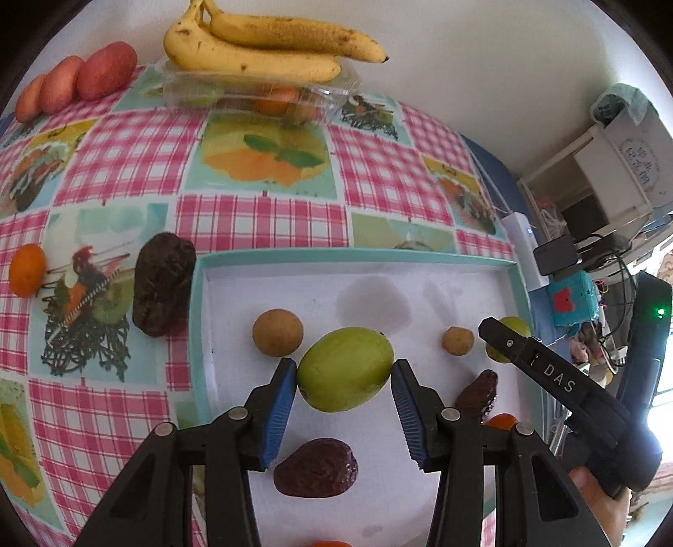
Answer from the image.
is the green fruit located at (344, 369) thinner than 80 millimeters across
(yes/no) Yes.
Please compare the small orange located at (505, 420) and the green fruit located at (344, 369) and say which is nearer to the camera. The green fruit is the nearer one.
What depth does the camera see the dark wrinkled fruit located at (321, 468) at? 107 millimeters.
